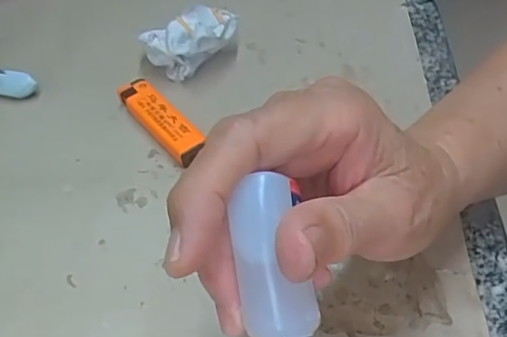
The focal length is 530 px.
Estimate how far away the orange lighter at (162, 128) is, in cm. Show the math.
Opposite edges: (126, 85), (196, 155)
Physical size ≈ 6.5 cm
Size in pixels = √((196 - 126)² + (155 - 85)²) = 99 px
Depth = focal length × physical size / size in pixels = 530 × 6.5 / 99 = 34.8 cm
